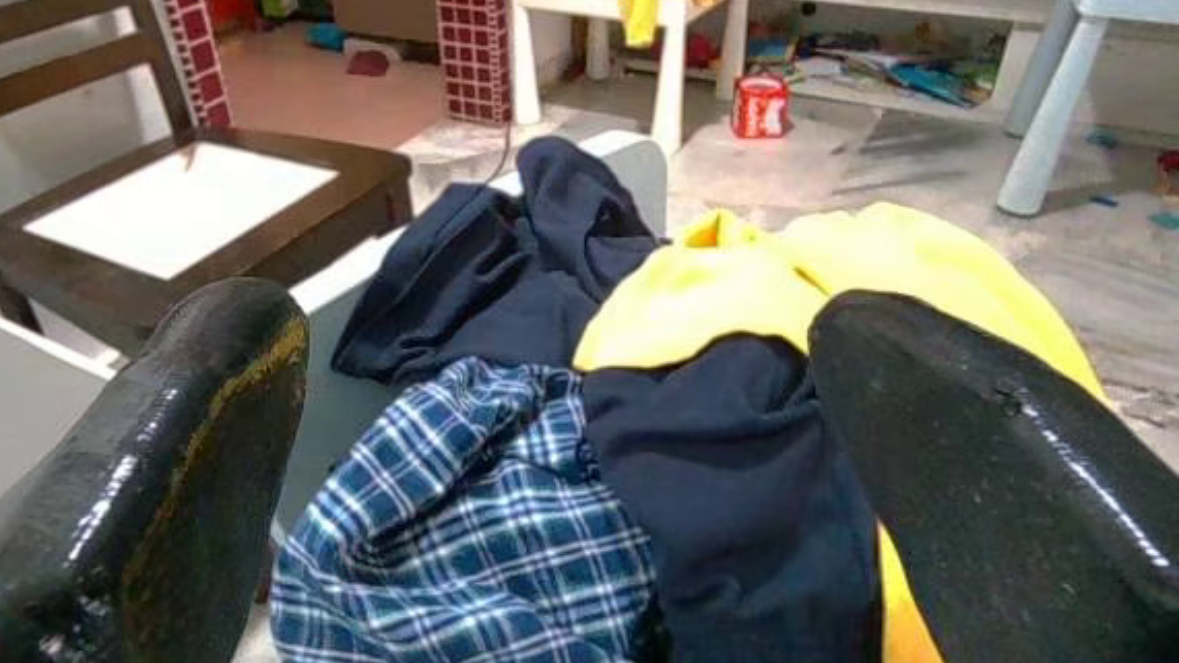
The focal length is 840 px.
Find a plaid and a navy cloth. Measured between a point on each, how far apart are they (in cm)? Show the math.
Plaid: at (465, 577), depth ≈ 29.4 cm
Navy cloth: at (498, 277), depth ≈ 47.7 cm
Gap in the image plane ≈ 10.8 cm
Depth gap = 47.7 - 29.4 = 18.3 cm
Straight-line distance = sqrt(gap in the image plane^2 + depth gap^2) = sqrt(10.8^2 + 18.3^2) = 21.2 cm
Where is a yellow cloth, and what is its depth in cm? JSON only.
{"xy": [731, 277], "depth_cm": 38.0}
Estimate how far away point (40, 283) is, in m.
0.917
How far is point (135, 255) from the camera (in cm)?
94.1
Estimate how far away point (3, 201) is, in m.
1.139
